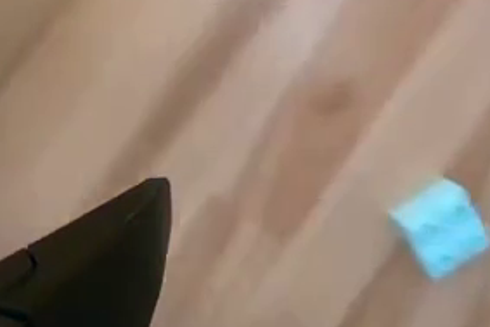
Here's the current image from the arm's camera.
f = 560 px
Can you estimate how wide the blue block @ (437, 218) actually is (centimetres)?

Close to 3.3 cm.

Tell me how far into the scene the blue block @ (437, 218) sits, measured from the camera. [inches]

Roughly 9.7 in from the viewpoint.

